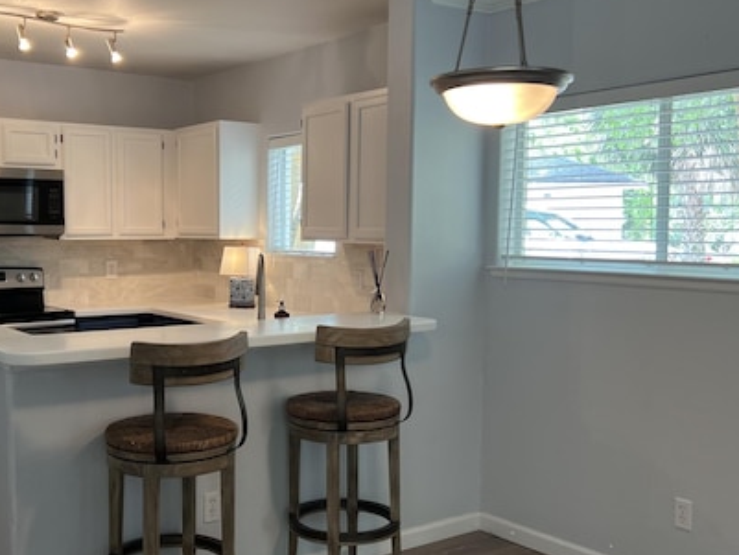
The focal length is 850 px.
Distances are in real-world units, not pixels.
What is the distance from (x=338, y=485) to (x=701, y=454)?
4.38 ft

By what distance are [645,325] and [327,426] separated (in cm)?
130

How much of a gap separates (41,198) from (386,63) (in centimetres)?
229

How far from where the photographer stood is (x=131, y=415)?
292 centimetres

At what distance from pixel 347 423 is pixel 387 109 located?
1.49 meters

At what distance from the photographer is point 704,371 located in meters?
3.23

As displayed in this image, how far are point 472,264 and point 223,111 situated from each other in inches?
100

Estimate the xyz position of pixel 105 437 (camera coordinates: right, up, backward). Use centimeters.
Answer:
(-86, -53, -271)

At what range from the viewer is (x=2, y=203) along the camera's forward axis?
4.95 metres

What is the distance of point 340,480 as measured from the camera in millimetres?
3319

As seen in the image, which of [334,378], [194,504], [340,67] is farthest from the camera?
[340,67]

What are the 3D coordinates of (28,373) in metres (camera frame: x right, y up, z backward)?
(-1.10, -0.31, -2.66)

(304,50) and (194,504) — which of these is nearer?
(194,504)

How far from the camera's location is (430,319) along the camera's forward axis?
3638mm

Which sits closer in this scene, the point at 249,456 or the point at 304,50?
the point at 249,456

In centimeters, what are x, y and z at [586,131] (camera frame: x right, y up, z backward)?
(89, 60, -363)

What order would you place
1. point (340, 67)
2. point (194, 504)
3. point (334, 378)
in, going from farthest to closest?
point (340, 67), point (334, 378), point (194, 504)

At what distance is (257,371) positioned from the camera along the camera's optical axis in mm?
3237

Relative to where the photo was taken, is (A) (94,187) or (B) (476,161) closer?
(B) (476,161)

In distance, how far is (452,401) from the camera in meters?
3.92

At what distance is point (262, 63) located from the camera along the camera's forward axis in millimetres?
5353

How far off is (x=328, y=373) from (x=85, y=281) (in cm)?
285

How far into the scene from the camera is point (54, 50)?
4.98m
